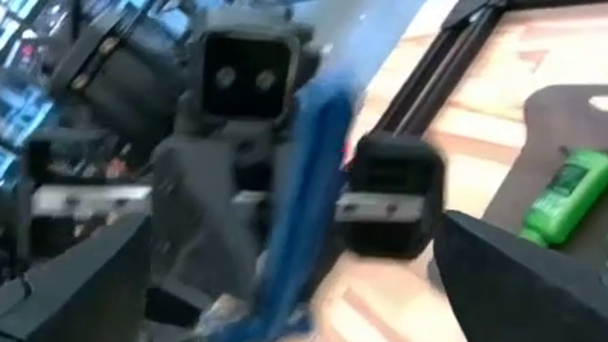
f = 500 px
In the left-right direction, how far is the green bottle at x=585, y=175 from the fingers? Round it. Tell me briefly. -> About 25 cm right.
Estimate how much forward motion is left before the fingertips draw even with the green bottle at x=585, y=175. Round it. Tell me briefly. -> About 27 cm, forward only.
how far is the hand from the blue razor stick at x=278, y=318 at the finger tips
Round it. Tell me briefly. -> roughly 5 cm
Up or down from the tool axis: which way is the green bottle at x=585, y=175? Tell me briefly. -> Shift down.
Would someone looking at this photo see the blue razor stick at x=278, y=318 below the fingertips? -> Yes.
